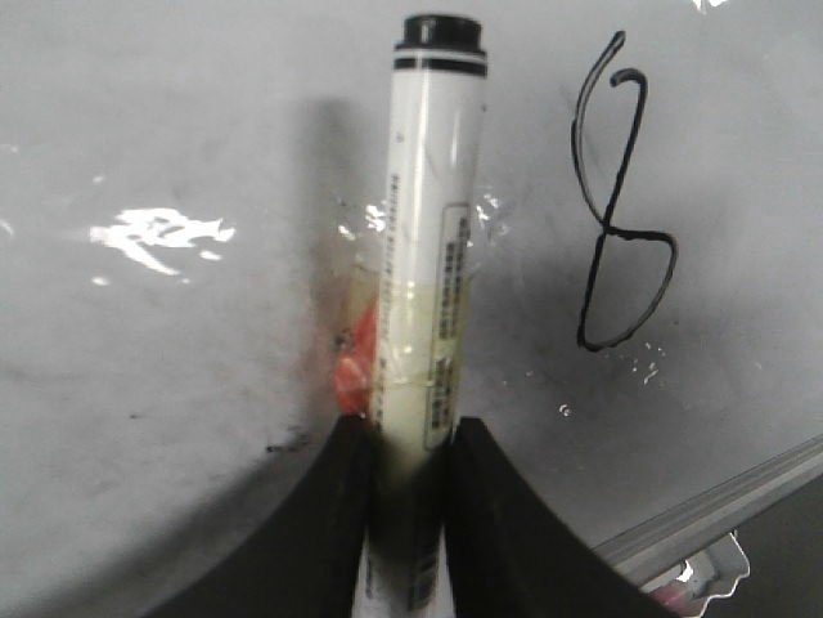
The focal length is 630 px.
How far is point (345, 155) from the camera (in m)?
0.127
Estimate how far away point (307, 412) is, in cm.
13.2
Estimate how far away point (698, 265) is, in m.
0.220
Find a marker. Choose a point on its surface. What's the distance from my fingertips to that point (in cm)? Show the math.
Where the fingertips would meet: at (410, 463), depth: about 11.6 cm
Marker: at (439, 83), depth: about 8.8 cm
Ahead = object depth - fingertip depth = 8.8 - 11.6 = -2.8 cm
Right of the fingertips: about 0.4 cm
Down from the fingertips: about -6.1 cm
Distance = sqrt(ahead^2 + right^2 + down^2) = sqrt((-2.8)^2 + 0.4^2 + (-6.1)^2) = 6.7 cm
